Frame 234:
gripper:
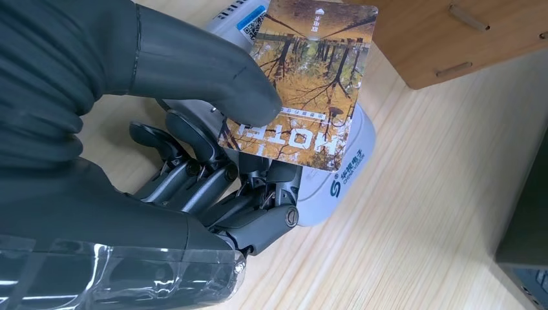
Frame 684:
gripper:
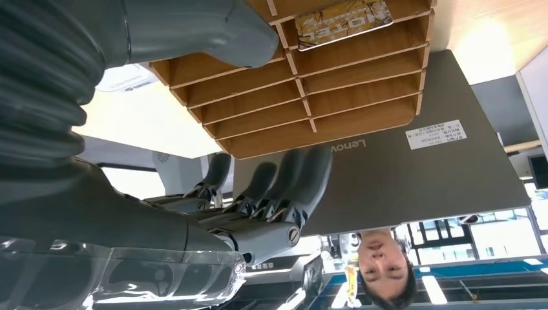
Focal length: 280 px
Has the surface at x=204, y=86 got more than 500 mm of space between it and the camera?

Nope

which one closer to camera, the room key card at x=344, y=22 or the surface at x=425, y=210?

The room key card at x=344, y=22

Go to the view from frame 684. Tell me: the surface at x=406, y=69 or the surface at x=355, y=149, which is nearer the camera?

The surface at x=406, y=69

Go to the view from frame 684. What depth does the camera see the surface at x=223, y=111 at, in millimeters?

Approximately 254 mm

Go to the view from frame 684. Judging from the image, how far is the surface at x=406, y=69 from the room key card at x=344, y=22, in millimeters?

Approximately 88 mm

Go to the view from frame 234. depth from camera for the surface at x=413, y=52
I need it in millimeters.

Approximately 209 mm

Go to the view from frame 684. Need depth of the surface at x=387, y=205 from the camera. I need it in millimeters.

Approximately 319 mm

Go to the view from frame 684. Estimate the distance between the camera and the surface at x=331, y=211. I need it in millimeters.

Approximately 342 mm

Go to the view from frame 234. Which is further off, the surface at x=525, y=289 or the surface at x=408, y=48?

The surface at x=525, y=289

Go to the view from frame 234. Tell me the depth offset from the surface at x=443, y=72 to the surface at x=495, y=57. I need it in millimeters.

Approximately -31 mm

